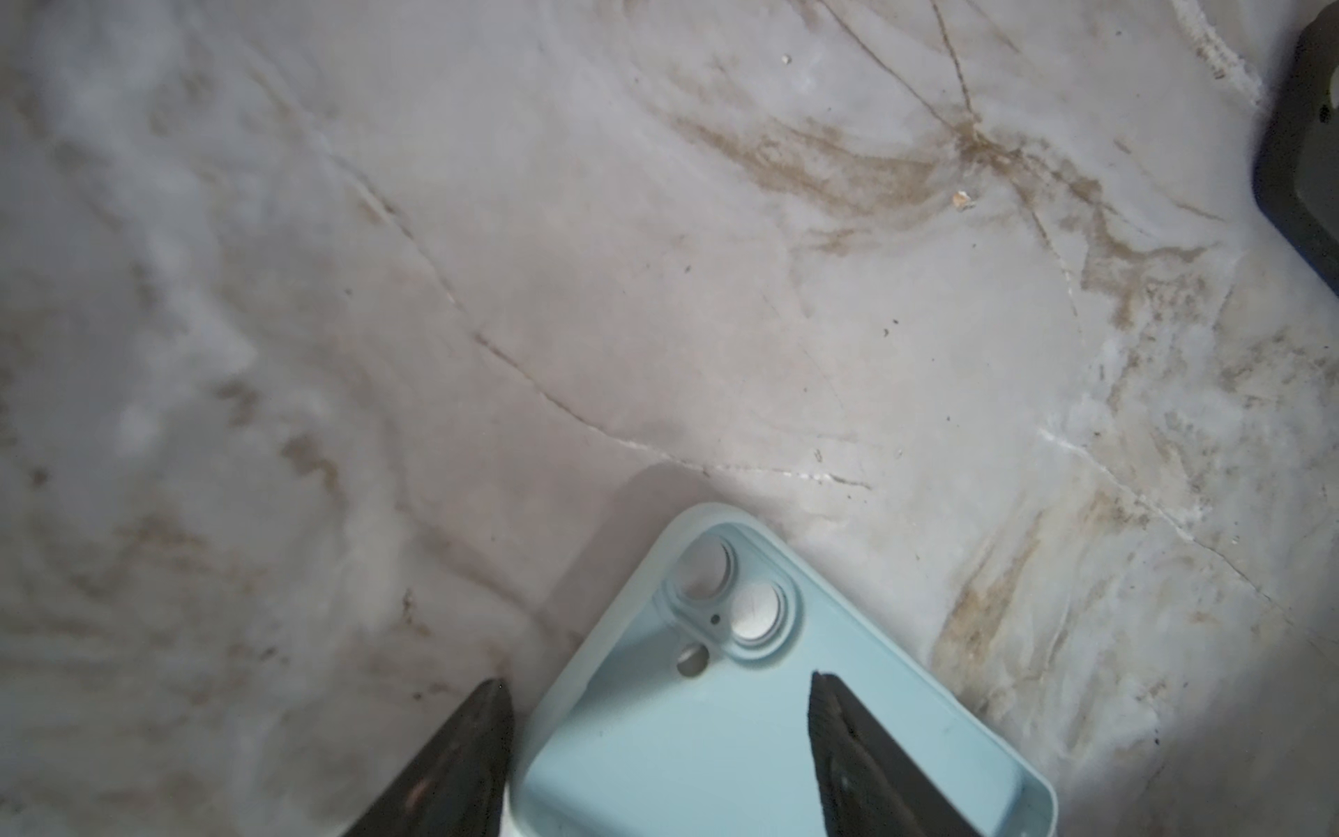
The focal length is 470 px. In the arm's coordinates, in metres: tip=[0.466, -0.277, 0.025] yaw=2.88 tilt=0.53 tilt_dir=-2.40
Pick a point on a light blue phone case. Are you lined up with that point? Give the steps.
Light blue phone case: at (653, 751)
Going straight down, the gripper lands at: (640, 682)
Offset right in the image: about 0.003 m
Offset up in the image: about -0.016 m
Image right, in the arm's axes = (cos(yaw), sin(yaw)) = (cos(2.88), sin(2.88)) = (-0.966, 0.259)
Image up, in the arm's axes = (-sin(yaw), cos(yaw)) = (-0.259, -0.966)
Move = offset right * image right + offset up * image up = 0.003 * (-0.966, 0.259) + (-0.016) * (-0.259, -0.966) = (0.001, 0.016) m
Goal = tip + move = (0.466, -0.277) + (0.001, 0.016) = (0.467, -0.261) m
Length of the move = sqrt(0.001^2 + 0.016^2) = 0.016 m
Lined up (within 0.02 m)? 0.016 < 0.02, so yes
